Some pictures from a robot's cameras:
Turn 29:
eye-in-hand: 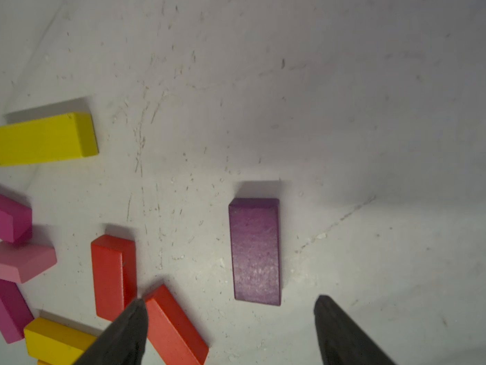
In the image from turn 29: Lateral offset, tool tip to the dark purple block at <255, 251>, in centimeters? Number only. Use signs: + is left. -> -1.5
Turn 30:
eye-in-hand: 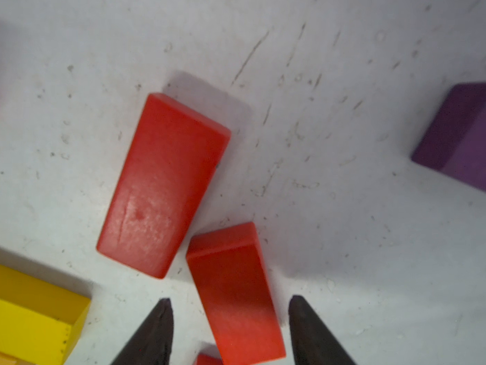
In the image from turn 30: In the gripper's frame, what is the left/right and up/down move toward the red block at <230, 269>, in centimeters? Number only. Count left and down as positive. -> 0.0, -1.8
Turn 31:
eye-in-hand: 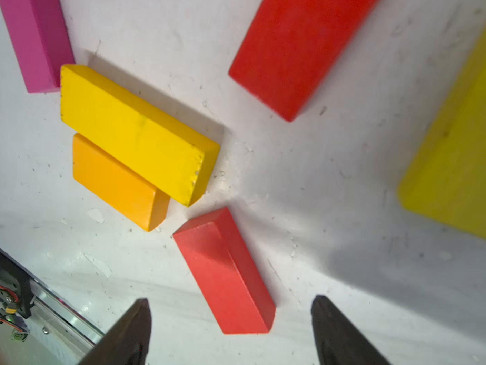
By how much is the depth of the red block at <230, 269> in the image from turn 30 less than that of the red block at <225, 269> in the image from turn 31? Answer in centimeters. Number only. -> 2.4
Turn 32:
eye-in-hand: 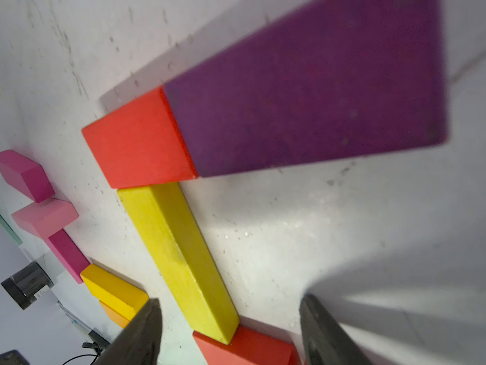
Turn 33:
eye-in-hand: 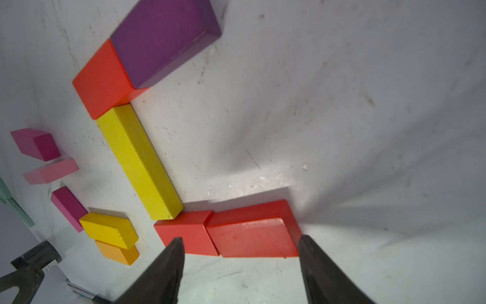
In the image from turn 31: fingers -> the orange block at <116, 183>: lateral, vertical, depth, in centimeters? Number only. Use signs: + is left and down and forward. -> 6.2, -2.9, 4.9
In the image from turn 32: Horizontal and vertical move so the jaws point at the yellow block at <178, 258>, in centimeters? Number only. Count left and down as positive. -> 2.4, -0.9
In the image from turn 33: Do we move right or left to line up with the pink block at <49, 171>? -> left
